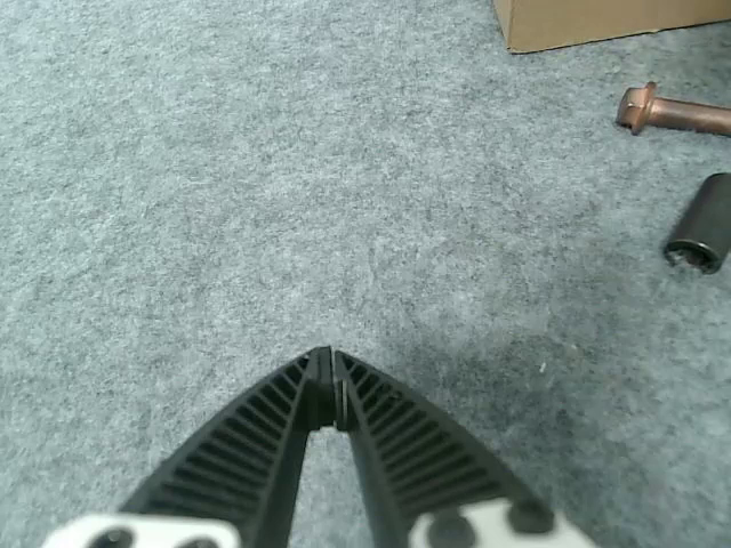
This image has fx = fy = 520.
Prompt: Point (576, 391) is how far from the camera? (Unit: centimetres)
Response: 18.6 centimetres.

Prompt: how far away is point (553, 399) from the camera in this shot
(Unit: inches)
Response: 7.3 inches.

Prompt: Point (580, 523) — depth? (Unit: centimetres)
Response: 17.0 centimetres.

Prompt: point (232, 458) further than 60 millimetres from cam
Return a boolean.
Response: True

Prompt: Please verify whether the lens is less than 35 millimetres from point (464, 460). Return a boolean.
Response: False

